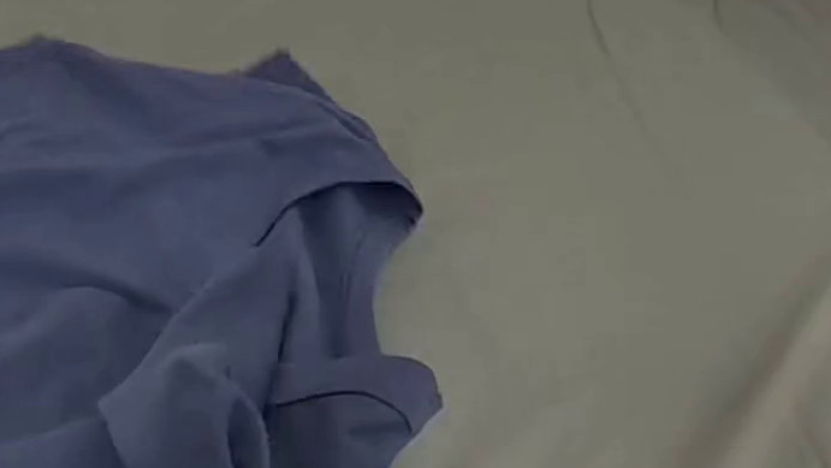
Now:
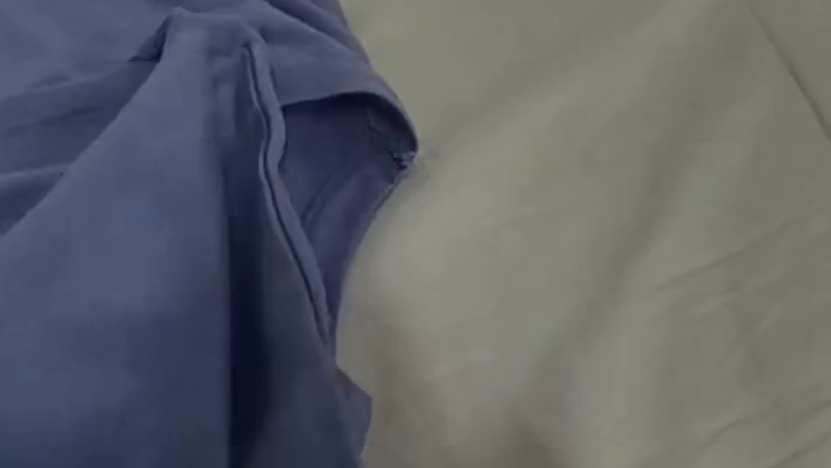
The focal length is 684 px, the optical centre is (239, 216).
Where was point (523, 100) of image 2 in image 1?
out of view
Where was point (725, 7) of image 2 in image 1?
[786, 445]
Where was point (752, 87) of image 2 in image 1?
out of view
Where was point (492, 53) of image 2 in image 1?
out of view
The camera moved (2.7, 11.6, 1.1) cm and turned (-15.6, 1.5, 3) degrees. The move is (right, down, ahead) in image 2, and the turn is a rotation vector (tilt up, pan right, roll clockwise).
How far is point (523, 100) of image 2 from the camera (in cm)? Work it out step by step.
Match in image 1: out of view, so can't triangulate
Depth ≈ 21.7 cm
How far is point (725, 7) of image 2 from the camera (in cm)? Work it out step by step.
Match in image 1: (786, 445)
Lens distortion: too large to triangulate
Depth ≈ 24.5 cm
